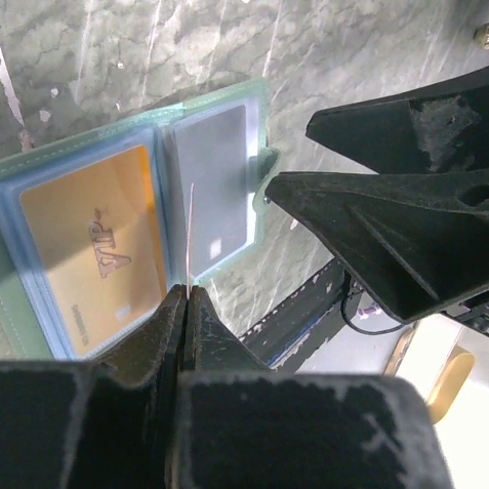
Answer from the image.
Do you know how wide the gold card at pixel 92,219 is?

Looks like 0.056 m.

How far from the camera would you say the gold card at pixel 92,219 is?

Estimated at 0.164 m.

